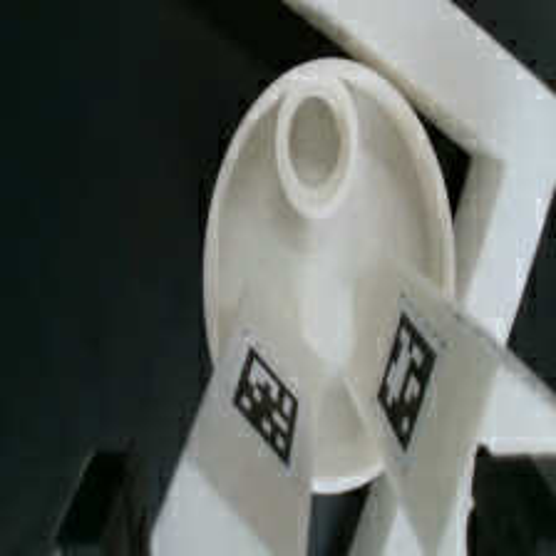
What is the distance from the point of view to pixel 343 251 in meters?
0.178

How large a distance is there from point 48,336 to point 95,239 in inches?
1.47

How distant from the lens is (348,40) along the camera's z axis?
0.155 meters

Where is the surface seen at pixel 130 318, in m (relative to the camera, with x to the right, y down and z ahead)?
(-0.074, 0.012, 0.193)

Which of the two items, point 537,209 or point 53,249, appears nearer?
point 537,209

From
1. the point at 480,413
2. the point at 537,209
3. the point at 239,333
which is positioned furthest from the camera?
the point at 537,209

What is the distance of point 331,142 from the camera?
0.175 m

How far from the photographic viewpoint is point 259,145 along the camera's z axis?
6.83 inches

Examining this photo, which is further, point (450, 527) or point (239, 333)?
point (239, 333)

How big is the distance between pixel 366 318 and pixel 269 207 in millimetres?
52

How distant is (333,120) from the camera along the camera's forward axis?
17.3 cm

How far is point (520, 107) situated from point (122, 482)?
155 millimetres

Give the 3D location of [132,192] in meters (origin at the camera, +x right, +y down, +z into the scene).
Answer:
(-0.071, -0.022, 0.186)

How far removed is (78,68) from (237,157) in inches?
3.23

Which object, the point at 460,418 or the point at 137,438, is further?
the point at 137,438

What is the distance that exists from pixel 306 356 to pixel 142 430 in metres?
0.098

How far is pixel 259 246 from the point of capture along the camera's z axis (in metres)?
0.179

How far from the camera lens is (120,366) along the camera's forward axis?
0.640ft

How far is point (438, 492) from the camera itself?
107 mm

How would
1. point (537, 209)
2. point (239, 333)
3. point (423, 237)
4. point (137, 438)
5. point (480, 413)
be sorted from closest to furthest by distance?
1. point (480, 413)
2. point (239, 333)
3. point (537, 209)
4. point (423, 237)
5. point (137, 438)

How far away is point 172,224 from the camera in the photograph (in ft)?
0.616

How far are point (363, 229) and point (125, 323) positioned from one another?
0.118 meters

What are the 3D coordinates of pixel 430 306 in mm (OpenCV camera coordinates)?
(47, 6, 124)
